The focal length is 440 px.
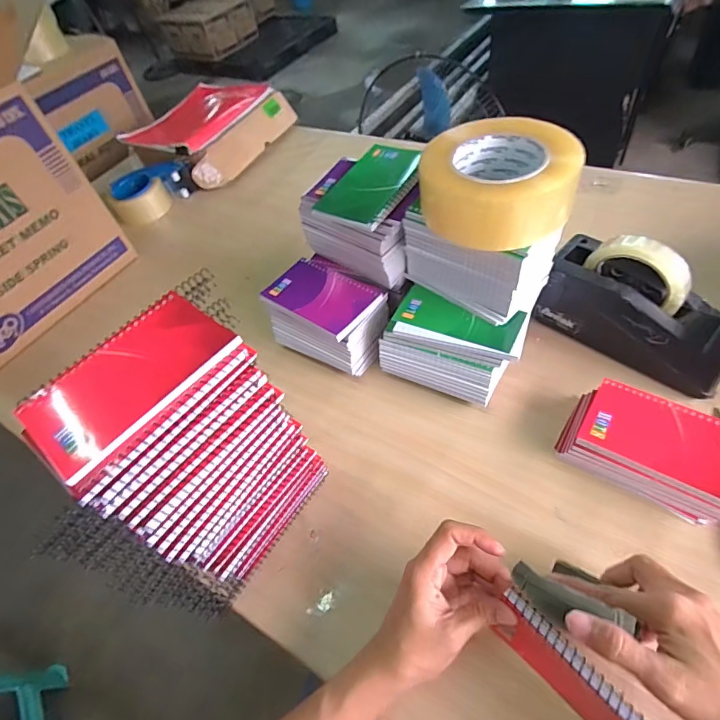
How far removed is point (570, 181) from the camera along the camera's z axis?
0.359m

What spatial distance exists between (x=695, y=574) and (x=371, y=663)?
0.913 ft

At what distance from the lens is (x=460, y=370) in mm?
468

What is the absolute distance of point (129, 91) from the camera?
49.11 inches

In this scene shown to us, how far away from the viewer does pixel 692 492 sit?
14.74 inches

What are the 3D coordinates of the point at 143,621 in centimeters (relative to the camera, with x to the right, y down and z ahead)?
(-67.7, 82.0, 137.5)

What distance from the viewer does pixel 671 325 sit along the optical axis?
1.458 ft

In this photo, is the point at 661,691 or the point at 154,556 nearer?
the point at 661,691

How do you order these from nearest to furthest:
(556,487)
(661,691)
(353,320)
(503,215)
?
(661,691) → (503,215) → (556,487) → (353,320)

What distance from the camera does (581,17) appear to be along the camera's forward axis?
1.719m

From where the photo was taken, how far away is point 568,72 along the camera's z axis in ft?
6.074

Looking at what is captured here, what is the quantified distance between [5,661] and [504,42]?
297.5 cm

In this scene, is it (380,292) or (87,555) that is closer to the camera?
(87,555)

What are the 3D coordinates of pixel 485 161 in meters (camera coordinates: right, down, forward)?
(0.122, -0.191, 0.424)

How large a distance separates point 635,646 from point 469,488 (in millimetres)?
200

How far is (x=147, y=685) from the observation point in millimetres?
1293

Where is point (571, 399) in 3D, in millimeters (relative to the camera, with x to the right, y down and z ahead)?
(235, 44, 487)

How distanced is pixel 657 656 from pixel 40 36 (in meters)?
1.613

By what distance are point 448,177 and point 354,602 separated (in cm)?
38.5

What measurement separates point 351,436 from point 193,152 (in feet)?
2.363

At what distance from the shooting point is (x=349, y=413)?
1.725 feet

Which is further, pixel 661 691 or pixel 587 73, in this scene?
pixel 587 73

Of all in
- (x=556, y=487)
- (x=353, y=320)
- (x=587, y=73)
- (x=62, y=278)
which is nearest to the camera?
(x=556, y=487)
